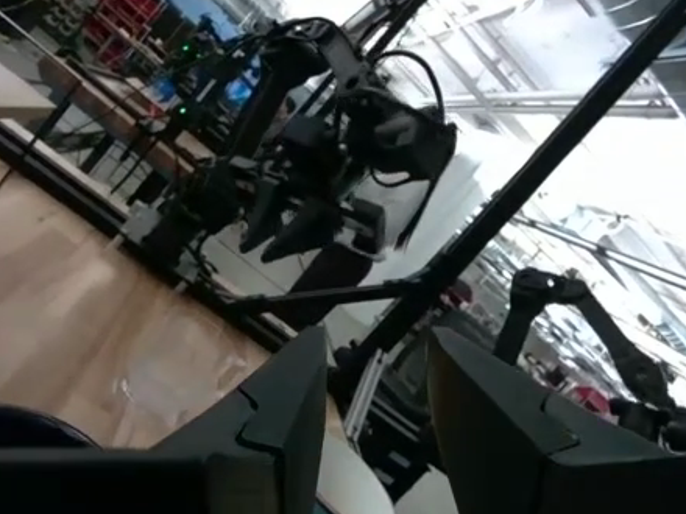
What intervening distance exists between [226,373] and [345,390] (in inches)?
11.01

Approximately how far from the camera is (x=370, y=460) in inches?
35.12

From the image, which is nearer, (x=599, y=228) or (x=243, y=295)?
(x=243, y=295)

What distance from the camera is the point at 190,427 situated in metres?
0.064

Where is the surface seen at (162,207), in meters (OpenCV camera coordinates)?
(-0.274, -0.074, 0.764)

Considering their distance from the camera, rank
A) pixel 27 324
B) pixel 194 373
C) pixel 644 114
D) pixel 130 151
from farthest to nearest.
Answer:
pixel 644 114 > pixel 130 151 > pixel 194 373 > pixel 27 324

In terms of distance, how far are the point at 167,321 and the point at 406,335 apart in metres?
0.405

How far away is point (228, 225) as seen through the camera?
755 mm

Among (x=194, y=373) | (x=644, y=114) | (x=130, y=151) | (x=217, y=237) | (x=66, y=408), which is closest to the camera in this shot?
(x=66, y=408)

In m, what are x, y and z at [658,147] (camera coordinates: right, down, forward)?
(2.161, -0.752, 3.457)

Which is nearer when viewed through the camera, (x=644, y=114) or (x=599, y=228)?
(x=644, y=114)

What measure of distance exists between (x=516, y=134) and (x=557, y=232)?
36.61 inches

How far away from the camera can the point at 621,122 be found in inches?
140.82

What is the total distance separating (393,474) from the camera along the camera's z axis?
2.980 ft

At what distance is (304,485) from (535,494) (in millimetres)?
33

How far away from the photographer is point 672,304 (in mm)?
4226

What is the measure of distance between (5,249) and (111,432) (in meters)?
0.237

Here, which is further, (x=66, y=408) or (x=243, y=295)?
(x=243, y=295)

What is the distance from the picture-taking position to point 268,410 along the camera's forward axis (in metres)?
0.068

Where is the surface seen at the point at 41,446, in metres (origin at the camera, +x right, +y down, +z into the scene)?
(-0.138, 0.087, 0.227)

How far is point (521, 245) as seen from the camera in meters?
4.564

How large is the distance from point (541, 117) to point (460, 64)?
845mm

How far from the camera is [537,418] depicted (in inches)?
2.62
